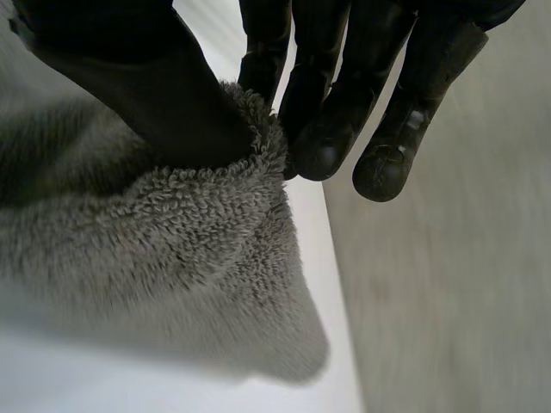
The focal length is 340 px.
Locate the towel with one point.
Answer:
(171,249)

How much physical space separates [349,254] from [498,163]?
0.287m

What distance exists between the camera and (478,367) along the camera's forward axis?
1.666 feet

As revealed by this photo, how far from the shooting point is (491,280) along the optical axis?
52.0 cm

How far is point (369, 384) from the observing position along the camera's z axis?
22.76 inches

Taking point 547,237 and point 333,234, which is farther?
point 333,234

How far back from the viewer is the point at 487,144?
21.81 inches

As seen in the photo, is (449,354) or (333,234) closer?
(449,354)

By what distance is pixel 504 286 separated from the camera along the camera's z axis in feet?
1.674

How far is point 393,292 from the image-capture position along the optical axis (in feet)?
1.921

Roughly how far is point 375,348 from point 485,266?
0.224 meters

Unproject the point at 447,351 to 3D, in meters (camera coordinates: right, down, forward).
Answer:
(0.276, 0.234, 0.532)

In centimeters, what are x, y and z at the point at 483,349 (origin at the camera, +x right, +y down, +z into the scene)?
(32.0, 22.2, 50.9)

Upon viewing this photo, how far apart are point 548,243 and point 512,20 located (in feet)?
1.233

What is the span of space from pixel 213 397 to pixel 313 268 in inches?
11.91

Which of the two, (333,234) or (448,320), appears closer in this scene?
(448,320)

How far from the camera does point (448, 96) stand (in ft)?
1.958

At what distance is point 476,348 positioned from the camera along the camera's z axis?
1.684ft
